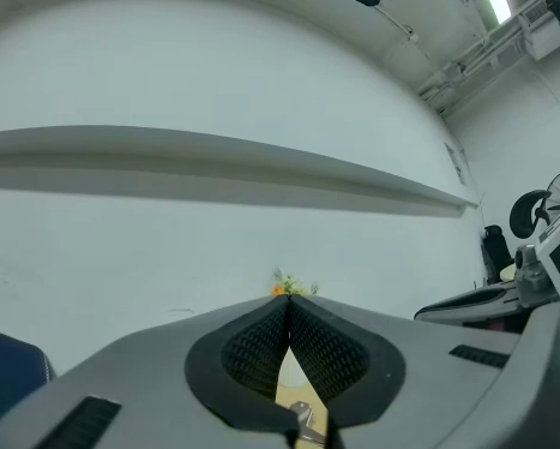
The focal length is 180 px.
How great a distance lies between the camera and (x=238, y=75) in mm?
605

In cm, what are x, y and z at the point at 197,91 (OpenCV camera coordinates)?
(-29.9, -46.3, 51.4)

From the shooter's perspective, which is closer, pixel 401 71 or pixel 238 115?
pixel 238 115

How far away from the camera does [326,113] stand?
746 millimetres

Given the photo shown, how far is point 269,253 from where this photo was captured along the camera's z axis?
669 millimetres

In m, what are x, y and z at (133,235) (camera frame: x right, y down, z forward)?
(-0.477, 0.045, 0.505)

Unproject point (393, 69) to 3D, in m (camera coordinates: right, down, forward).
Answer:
(1.439, -1.946, 1.565)

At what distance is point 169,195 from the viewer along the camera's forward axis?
57.8 cm

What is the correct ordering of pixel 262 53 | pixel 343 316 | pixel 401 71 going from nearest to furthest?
pixel 343 316 < pixel 262 53 < pixel 401 71

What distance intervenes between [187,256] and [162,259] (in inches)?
3.25

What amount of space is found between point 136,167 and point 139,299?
0.45 m

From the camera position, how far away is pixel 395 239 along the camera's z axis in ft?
3.20

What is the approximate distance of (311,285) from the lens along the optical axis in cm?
70.1

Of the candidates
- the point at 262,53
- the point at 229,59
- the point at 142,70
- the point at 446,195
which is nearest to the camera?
the point at 142,70

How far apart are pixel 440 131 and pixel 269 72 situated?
2531 mm

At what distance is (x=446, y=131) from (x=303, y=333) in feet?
11.56

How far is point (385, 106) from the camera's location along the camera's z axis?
1.09 meters

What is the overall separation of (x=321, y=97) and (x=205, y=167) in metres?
0.67

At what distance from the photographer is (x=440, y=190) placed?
1.11m

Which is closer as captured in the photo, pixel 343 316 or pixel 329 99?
pixel 343 316

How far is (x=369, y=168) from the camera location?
776 mm

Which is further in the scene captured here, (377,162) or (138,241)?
(377,162)

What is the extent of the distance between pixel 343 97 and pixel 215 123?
782mm
